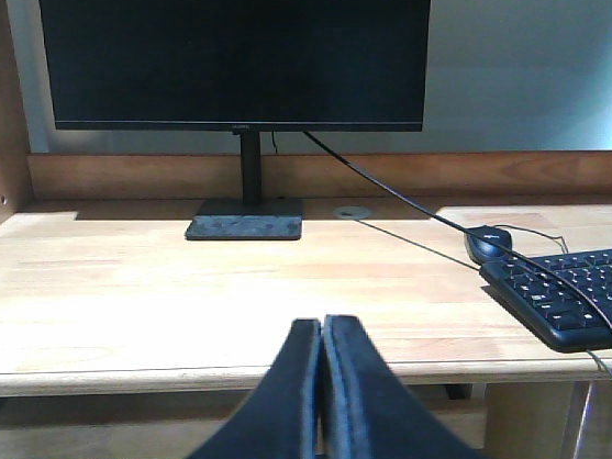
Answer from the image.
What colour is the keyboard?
Black
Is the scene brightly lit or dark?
The scene is brightly lit, with the desk surface looking very pale.
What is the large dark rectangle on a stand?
It is a computer monitor.
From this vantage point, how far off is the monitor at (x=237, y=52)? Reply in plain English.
The z-distance from the camera to the monitor at (x=237, y=52) is 78.8cm.
